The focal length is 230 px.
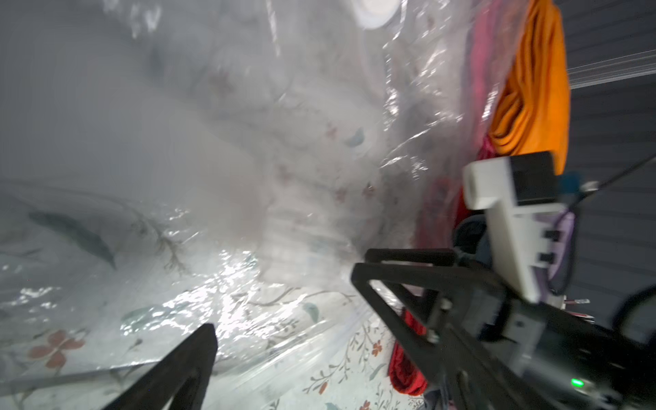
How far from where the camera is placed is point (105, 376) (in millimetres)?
111

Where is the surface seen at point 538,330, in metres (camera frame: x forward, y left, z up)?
(0.132, -0.122, -0.068)

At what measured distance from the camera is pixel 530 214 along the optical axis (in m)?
0.15

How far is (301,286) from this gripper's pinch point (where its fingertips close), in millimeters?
88

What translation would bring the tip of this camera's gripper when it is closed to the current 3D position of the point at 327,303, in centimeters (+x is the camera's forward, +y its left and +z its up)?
(10.5, 0.0, -3.1)

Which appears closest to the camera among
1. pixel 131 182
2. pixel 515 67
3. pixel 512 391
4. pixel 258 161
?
pixel 512 391

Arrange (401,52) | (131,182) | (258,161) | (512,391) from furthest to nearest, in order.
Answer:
1. (401,52)
2. (258,161)
3. (131,182)
4. (512,391)

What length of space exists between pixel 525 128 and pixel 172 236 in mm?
410

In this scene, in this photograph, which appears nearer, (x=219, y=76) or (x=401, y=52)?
(x=219, y=76)

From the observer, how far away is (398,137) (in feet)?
0.79

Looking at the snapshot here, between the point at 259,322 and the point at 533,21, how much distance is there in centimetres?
46.4

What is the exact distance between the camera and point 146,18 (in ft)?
0.35

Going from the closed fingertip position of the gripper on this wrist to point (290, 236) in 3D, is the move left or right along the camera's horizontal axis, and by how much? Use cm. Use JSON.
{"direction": "left", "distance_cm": 2.7}

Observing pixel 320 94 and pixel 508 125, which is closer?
pixel 320 94

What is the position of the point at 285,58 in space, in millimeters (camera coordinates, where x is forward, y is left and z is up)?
(152, 28, 90)

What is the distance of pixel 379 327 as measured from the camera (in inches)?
10.05

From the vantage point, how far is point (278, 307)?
169mm

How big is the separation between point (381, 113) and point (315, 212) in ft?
0.37

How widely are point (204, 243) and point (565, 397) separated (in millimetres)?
228

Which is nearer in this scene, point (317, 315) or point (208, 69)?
point (208, 69)

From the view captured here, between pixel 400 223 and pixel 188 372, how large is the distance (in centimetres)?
22.6

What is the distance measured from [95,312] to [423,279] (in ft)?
0.57

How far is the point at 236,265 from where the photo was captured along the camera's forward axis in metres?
0.15

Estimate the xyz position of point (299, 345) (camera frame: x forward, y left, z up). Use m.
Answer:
(0.185, 0.022, -0.107)

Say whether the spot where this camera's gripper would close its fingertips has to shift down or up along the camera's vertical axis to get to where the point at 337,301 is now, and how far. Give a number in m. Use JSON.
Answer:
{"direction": "down", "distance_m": 0.032}

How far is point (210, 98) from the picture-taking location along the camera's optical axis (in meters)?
0.13

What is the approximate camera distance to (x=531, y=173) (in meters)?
0.15
